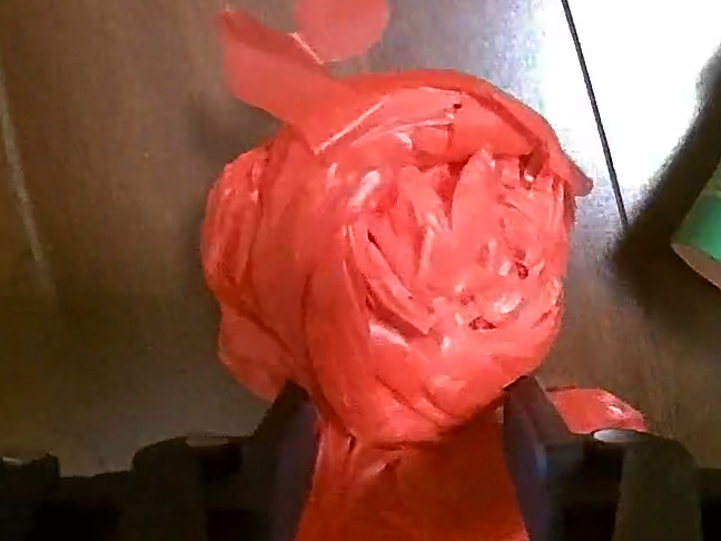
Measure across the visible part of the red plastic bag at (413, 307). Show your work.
Physical size ≈ 6.1 cm
Edge pixels: (220, 305), (561, 310)
Size in pixels = √((561 − 220)² + (310 − 305)²) = 341 px
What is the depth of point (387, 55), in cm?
19.5
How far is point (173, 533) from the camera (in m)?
0.077
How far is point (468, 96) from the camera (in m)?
0.139
